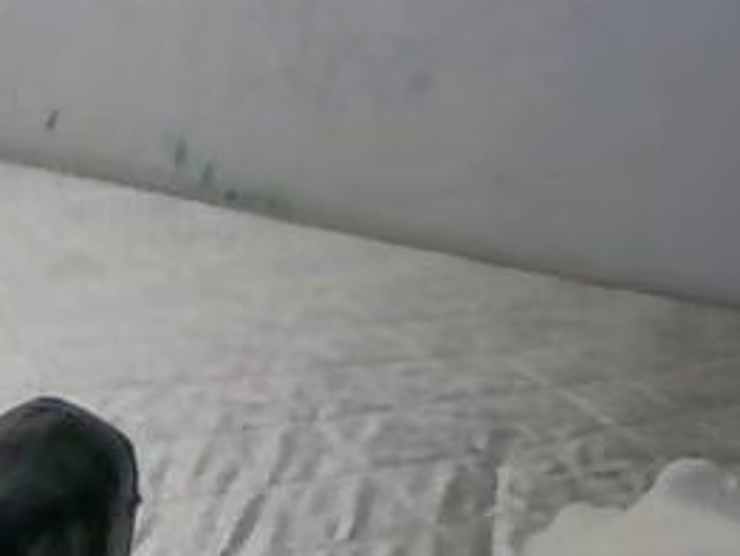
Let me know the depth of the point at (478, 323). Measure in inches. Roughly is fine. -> 51 inches
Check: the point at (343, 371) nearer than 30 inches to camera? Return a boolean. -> false
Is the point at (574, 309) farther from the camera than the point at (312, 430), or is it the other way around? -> the point at (574, 309)
